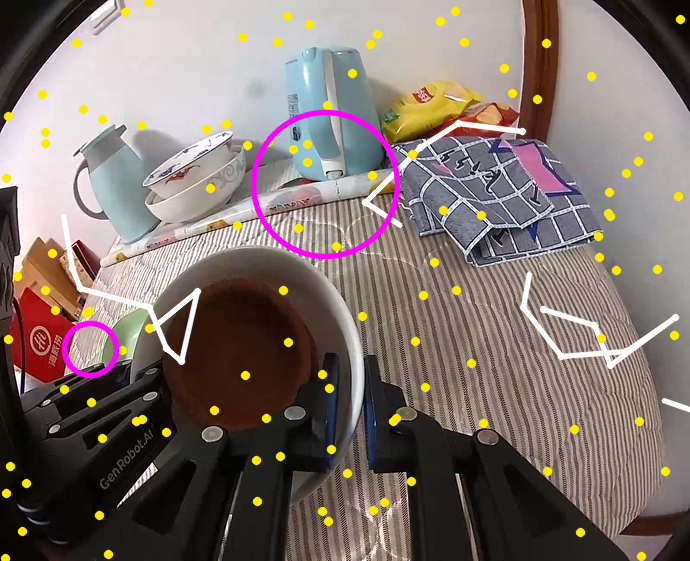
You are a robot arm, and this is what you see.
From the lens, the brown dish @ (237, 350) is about 5 in away.
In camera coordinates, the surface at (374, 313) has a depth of 10 in.
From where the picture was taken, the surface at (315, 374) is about 4 in away.
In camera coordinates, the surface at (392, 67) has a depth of 13 in.
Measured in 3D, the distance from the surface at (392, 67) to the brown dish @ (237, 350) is 20 in.
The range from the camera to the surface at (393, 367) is 9 in.
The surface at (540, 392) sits 7 in from the camera.
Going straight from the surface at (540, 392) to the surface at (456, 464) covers 7 in.
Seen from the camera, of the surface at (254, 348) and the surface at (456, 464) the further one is the surface at (254, 348).
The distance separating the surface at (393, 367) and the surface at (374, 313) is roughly 2 in.
